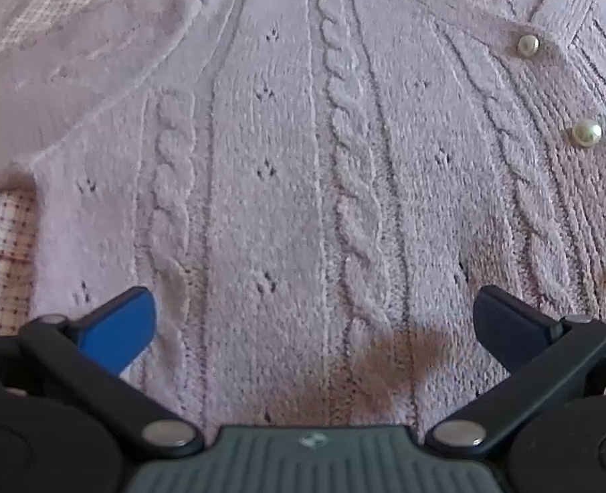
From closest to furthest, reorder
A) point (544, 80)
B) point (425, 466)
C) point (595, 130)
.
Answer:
point (425, 466) → point (595, 130) → point (544, 80)

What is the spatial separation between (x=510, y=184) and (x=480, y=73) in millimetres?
74

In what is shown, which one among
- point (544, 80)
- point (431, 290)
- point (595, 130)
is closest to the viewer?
point (431, 290)

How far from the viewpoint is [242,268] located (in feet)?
0.596

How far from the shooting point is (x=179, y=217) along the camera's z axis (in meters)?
0.194

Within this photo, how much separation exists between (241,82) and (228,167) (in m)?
0.058

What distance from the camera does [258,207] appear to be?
195 mm

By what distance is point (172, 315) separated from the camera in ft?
0.575

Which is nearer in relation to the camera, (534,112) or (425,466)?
(425,466)

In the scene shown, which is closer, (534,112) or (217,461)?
(217,461)

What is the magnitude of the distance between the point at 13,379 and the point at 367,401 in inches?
4.25

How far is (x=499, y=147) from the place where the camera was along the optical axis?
201 mm

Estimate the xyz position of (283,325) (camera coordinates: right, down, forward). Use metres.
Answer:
(-0.007, 0.027, 0.171)

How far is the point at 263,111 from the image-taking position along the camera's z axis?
22.7cm

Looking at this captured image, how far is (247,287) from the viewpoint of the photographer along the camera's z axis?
178 millimetres

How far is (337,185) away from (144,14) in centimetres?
19.5

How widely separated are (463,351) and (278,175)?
0.102 metres

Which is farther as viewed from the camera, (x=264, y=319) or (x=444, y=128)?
(x=444, y=128)

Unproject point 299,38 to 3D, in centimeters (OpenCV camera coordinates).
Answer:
(-0.2, -11.4, 25.9)

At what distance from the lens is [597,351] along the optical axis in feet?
0.264

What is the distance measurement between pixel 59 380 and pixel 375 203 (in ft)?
0.459

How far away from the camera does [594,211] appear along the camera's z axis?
0.177 meters

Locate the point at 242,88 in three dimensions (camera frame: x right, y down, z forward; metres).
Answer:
(-0.030, -0.078, 0.238)
